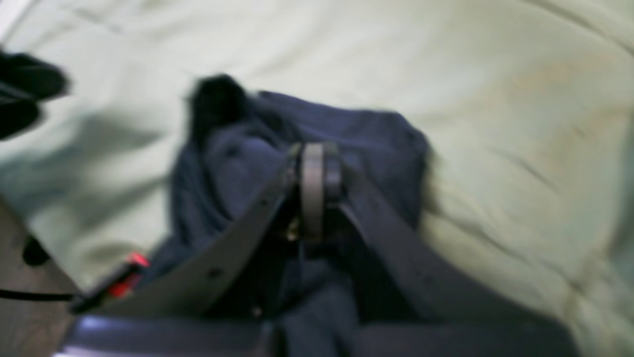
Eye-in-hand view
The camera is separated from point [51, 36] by 13.1 in.
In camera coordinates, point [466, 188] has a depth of 8.1 in.
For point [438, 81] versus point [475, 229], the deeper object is point [438, 81].
